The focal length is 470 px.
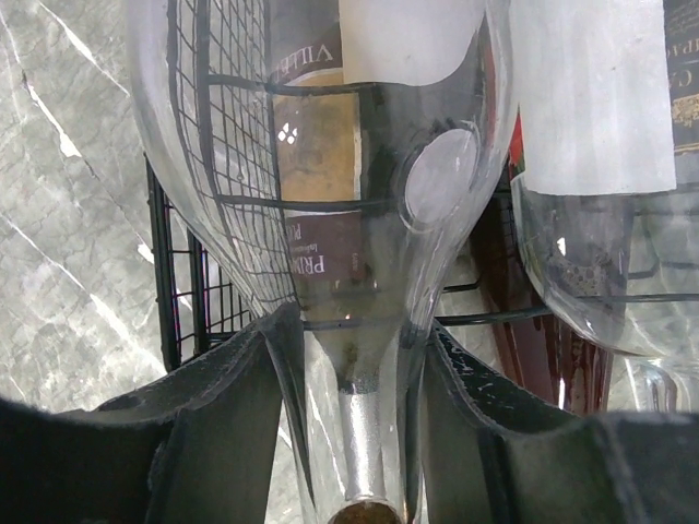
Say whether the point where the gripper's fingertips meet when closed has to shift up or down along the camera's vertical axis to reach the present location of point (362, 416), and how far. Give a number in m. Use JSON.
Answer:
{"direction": "down", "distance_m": 0.021}

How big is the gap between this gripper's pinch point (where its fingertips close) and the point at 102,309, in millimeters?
191

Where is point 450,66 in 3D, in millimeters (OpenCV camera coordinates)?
(28, -54, 129)

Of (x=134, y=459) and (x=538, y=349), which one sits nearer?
(x=134, y=459)

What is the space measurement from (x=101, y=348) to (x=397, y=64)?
0.782 ft

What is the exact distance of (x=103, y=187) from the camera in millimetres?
274

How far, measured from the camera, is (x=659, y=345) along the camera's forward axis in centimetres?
12.4

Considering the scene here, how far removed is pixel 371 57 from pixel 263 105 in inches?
1.27

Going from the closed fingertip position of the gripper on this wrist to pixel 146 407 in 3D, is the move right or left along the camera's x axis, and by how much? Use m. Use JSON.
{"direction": "left", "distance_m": 0.032}

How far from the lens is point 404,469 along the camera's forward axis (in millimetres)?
119

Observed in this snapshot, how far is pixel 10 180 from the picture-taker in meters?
0.276

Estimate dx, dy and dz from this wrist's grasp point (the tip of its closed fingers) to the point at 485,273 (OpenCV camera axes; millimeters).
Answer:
(65, -13, 76)

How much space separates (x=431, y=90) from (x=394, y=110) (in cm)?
1.2

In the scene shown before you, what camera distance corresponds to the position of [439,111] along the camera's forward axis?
0.127 metres

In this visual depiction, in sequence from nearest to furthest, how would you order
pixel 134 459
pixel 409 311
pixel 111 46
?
pixel 134 459, pixel 409 311, pixel 111 46

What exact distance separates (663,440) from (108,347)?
0.294 meters

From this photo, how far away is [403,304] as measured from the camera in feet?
0.413

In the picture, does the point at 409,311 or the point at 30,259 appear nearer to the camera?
the point at 409,311

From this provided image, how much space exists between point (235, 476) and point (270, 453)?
26mm

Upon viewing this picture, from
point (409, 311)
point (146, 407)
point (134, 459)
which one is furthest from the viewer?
point (409, 311)

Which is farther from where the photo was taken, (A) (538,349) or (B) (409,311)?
(A) (538,349)

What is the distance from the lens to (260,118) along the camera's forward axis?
12.8cm

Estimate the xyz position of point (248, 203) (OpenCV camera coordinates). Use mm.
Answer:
(-27, -16, 127)

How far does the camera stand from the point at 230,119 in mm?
128

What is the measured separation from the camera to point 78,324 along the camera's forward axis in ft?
0.905

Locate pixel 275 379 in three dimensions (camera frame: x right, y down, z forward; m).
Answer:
(-0.017, 0.027, 0.108)

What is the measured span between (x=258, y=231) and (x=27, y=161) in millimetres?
222
